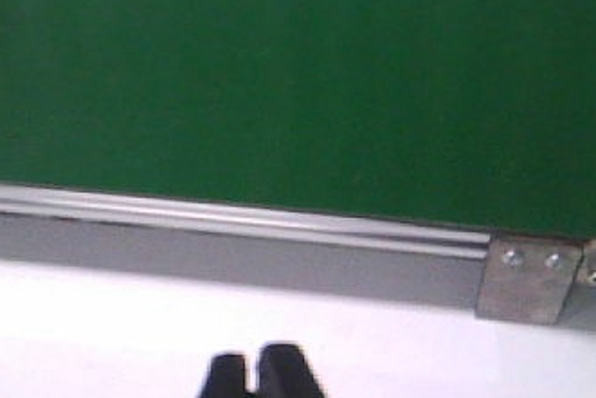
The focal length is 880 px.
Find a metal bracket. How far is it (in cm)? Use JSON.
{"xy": [530, 272], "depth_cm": 33.8}
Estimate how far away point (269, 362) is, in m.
0.11
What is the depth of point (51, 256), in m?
0.42
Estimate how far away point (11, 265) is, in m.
0.42
